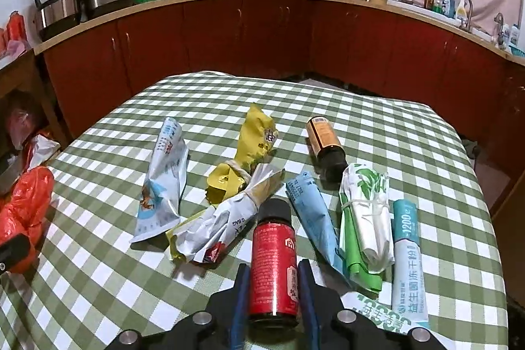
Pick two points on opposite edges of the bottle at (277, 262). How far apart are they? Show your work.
Actual size ≈ 2.2 cm
Edges: (251, 262), (296, 263)
Apparent size = sqrt((296 - 251)^2 + (263 - 262)^2) = 45 px
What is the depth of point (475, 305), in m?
0.114
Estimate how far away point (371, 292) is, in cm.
12.7
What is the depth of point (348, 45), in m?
1.466
